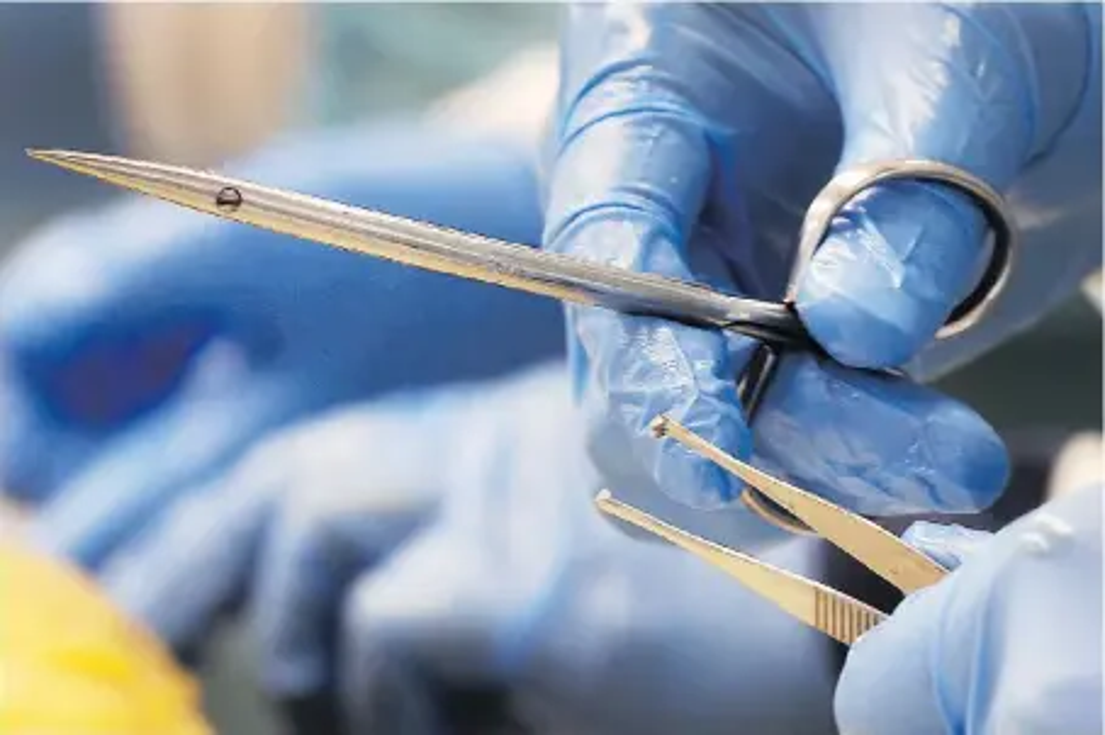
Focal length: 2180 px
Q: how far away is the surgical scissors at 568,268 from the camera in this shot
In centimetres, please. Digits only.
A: 34.0
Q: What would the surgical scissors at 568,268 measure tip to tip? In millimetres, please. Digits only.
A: 150
